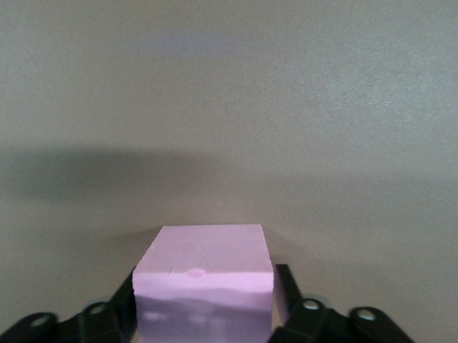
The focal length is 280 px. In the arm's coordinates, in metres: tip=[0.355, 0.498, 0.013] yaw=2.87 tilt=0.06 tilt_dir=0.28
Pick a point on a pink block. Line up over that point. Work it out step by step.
Pink block: at (202, 279)
Spot straight below the gripper: (212, 273)
Gap right in the image: about 0.001 m
Gap up in the image: about 0.022 m (as if seen from straight overhead; perspective puts the point's pixel below the landing spot)
Image right, in the arm's axes = (cos(yaw), sin(yaw)) = (cos(2.87), sin(2.87)) = (-0.963, 0.268)
Image up, in the arm's axes = (-sin(yaw), cos(yaw)) = (-0.268, -0.963)
Move = gap right * image right + gap up * image up = 0.001 * (-0.963, 0.268) + 0.022 * (-0.268, -0.963) = (-0.007, -0.021) m
Goal = tip + move = (0.355, 0.498) + (-0.007, -0.021) = (0.348, 0.477) m
Length of the move = sqrt((-0.007)^2 + (-0.021)^2) = 0.022 m
Lined up already (within 0.02 m)? 0.022 >= 0.02, so no
